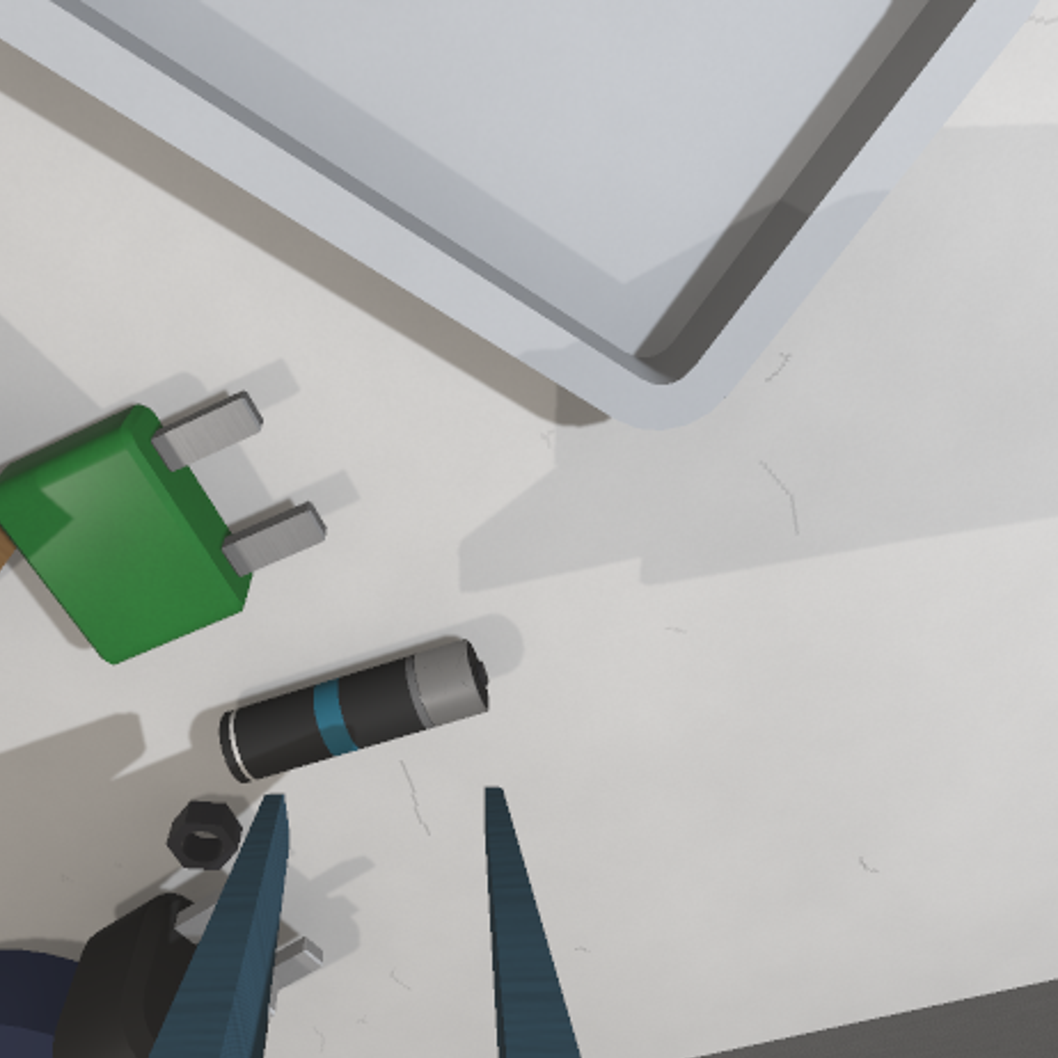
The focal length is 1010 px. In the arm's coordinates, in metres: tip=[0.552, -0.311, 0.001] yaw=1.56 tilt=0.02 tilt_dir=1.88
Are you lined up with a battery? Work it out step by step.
Battery: pixel (353, 711)
Where the gripper would land: (391, 631)
Gap right in the picture ≈ -0.007 m
Gap up in the picture ≈ -0.009 m
Picture right, in the arm's axes = (cos(yaw), sin(yaw)) = (cos(1.56), sin(1.56)) = (0.011, 1.000)
Picture up, in the arm's axes = (-sin(yaw), cos(yaw)) = (-1.000, 0.011)
Move = gap right * picture right + gap up * picture up = -0.007 * (0.011, 1.000) + (-0.009) * (-1.000, 0.011) = (0.009, -0.007) m
New position = tip + move = (0.552, -0.311) + (0.009, -0.007) = (0.561, -0.318) m
Length of the move = sqrt(0.009^2 + (-0.007)^2) = 0.011 m
Lined up (within 0.02 m)? 0.011 < 0.02, so yes
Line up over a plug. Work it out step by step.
Plug: pixel (140, 992)
Where the gripper would land: (391, 631)
Gap right in the picture ≈ -0.051 m
Gap up in the picture ≈ -0.061 m
Picture right, in the arm's axes = (cos(yaw), sin(yaw)) = (cos(1.56), sin(1.56)) = (0.011, 1.000)
Picture up, in the arm's axes = (-sin(yaw), cos(yaw)) = (-1.000, 0.011)
Move = gap right * picture right + gap up * picture up = -0.051 * (0.011, 1.000) + (-0.061) * (-1.000, 0.011) = (0.060, -0.052) m
New position = tip + move = (0.552, -0.311) + (0.060, -0.052) = (0.612, -0.363) m
Length of the move = sqrt(0.060^2 + (-0.052)^2) = 0.079 m
Lined up already (within 0.02 m)? 0.079 >= 0.02, so no
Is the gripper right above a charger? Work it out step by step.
Charger: pixel (140, 525)
Where the gripper would land: (391, 631)
Gap right in the picture ≈ -0.038 m
Gap up in the picture ≈ 0.033 m
Picture right, in the arm's axes = (cos(yaw), sin(yaw)) = (cos(1.56), sin(1.56)) = (0.011, 1.000)
Picture up, in the arm's axes = (-sin(yaw), cos(yaw)) = (-1.000, 0.011)
Move = gap right * picture right + gap up * picture up = -0.038 * (0.011, 1.000) + 0.033 * (-1.000, 0.011) = (-0.033, -0.038) m
New position = tip + move = (0.552, -0.311) + (-0.033, -0.038) = (0.519, -0.349) m
Length of the move = sqrt((-0.033)^2 + (-0.038)^2) = 0.050 m
Lined up (within 0.02 m)? 0.050 >= 0.02, so no
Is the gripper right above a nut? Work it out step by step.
Nut: pixel (198, 846)
Where the gripper would land: (391, 631)
Gap right in the picture ≈ -0.043 m
Gap up in the picture ≈ -0.050 m
Picture right, in the arm's axes = (cos(yaw), sin(yaw)) = (cos(1.56), sin(1.56)) = (0.011, 1.000)
Picture up, in the arm's axes = (-sin(yaw), cos(yaw)) = (-1.000, 0.011)
Move = gap right * picture right + gap up * picture up = -0.043 * (0.011, 1.000) + (-0.050) * (-1.000, 0.011) = (0.050, -0.044) m
New position = tip + move = (0.552, -0.311) + (0.050, -0.044) = (0.602, -0.355) m
Length of the move = sqrt(0.050^2 + (-0.044)^2) = 0.067 m
Lined up (within 0.02 m)? 0.067 >= 0.02, so no
